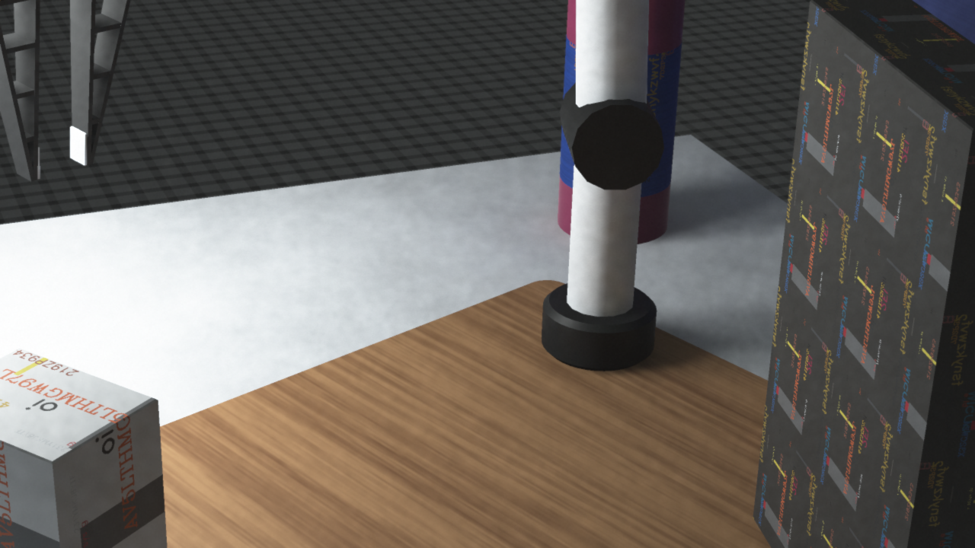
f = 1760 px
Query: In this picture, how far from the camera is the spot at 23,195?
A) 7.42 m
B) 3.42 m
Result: B
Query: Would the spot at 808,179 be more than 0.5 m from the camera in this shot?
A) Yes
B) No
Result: A
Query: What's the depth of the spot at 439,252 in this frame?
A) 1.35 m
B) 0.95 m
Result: A
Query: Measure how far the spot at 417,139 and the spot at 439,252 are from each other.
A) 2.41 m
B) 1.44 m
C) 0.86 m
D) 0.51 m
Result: A
